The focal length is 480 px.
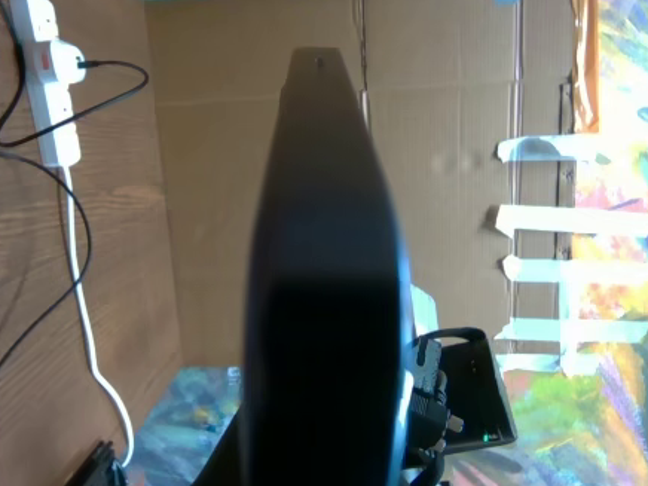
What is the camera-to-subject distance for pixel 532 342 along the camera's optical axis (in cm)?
110.7

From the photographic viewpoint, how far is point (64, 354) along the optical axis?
61.9cm

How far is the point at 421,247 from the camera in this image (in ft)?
3.497

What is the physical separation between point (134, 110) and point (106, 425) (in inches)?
22.05

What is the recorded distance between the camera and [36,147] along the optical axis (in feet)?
1.892

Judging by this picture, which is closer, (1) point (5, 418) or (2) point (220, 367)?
(1) point (5, 418)

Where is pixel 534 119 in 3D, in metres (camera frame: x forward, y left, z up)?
(1.011, -0.425, 0.251)

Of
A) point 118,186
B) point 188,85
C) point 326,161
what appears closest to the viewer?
point 326,161

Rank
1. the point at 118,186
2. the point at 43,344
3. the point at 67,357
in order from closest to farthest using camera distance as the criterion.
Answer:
1. the point at 43,344
2. the point at 67,357
3. the point at 118,186

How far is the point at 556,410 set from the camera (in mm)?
1139

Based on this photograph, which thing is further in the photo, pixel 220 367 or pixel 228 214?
pixel 220 367

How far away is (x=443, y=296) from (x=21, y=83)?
0.880 meters

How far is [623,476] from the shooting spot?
3.828ft

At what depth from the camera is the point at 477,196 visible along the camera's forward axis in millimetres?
1042

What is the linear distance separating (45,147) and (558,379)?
111.6 centimetres

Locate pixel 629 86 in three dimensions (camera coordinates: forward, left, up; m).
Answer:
(1.000, -0.606, 0.311)

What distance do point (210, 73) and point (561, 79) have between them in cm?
71.2

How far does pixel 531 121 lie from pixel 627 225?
0.997 ft

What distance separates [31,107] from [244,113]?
49.4 centimetres

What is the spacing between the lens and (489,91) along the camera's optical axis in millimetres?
1001

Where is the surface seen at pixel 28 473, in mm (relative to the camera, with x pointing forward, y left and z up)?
(536, 344, -269)

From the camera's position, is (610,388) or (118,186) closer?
(118,186)

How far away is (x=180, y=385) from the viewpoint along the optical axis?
1.139 metres
